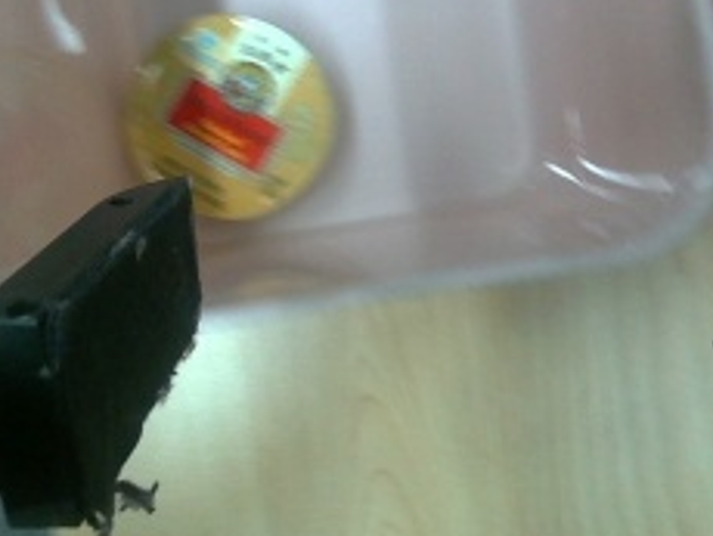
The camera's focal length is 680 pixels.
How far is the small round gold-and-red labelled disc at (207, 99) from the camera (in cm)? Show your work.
Real size ≈ 7.6 cm
Edges: (146, 60), (320, 173)
Size in pixels = √((320 − 146)² + (173 − 60)²) = 207 px
Distance = focal length × real size / size in pixels = 680 × 7.6 / 207 = 25.0 cm
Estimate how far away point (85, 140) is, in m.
0.226
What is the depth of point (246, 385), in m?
0.259
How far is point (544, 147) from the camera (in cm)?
25.8
